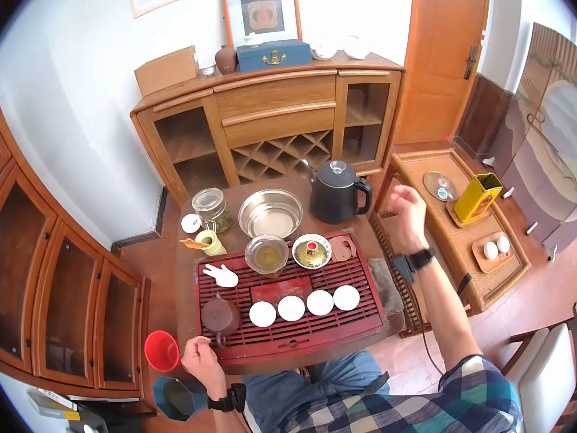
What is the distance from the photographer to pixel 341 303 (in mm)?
417

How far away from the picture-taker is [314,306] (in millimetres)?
420

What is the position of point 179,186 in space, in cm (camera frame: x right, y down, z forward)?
(-61.2, -16.5, 113.9)

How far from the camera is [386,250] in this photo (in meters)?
1.015

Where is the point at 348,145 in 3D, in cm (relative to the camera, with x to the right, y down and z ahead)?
(50.4, -60.1, 178.0)

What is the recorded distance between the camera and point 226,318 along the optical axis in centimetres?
40.1

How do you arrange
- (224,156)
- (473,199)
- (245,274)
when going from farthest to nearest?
(224,156) → (473,199) → (245,274)

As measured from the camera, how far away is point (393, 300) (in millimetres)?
472

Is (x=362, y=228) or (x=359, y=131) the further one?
(x=359, y=131)

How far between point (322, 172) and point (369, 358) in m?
0.522

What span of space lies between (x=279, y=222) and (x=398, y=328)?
430mm

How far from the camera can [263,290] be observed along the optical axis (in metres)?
0.485

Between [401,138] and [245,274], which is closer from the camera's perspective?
[245,274]

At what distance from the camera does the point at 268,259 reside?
1.483ft

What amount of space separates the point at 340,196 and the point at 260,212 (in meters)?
0.226

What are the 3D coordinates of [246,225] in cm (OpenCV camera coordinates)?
(-11.7, 2.6, 62.2)

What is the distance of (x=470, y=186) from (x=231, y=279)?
81.0 cm

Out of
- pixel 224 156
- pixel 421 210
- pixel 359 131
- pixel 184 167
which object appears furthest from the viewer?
pixel 359 131

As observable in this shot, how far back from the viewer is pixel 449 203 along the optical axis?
2.181 feet

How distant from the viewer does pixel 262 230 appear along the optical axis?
1.994 ft

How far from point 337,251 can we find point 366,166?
1046 mm

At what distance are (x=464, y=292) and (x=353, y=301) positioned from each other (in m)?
0.414

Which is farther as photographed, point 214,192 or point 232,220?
point 232,220
